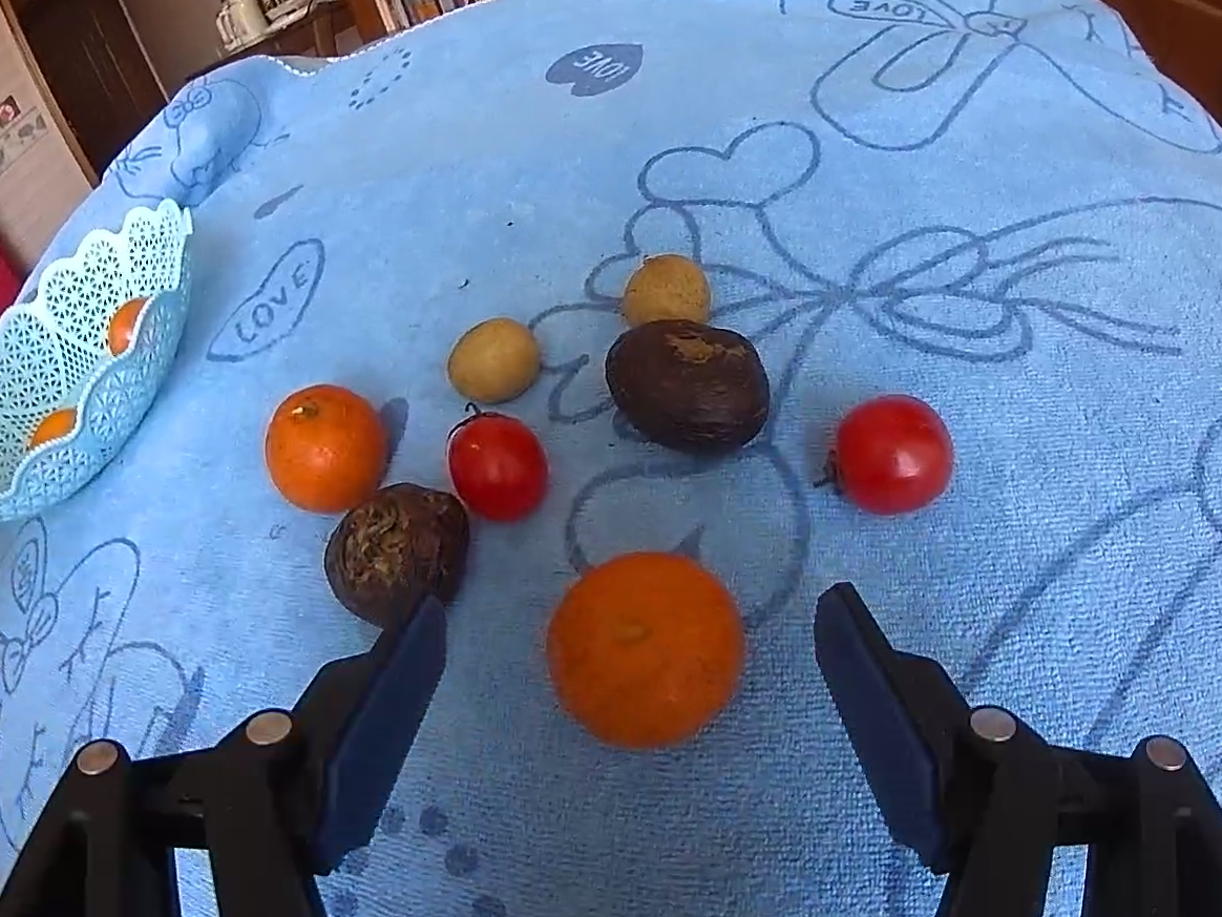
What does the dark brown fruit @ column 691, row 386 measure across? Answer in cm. About 4 centimetres
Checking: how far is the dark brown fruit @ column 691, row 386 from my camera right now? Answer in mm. About 154 millimetres
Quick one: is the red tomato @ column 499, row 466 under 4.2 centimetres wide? Yep
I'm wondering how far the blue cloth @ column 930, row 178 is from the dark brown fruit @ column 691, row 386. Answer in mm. About 148 millimetres
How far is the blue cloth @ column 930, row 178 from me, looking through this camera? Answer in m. About 0.22 metres
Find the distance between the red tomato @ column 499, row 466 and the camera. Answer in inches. About 6 inches
